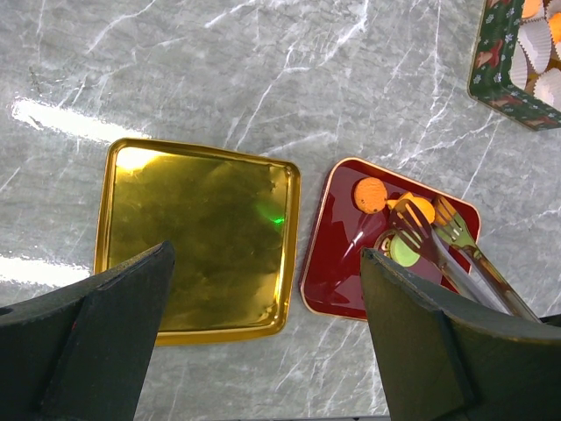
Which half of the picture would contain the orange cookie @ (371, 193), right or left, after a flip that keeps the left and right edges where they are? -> right
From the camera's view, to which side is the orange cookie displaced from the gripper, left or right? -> right
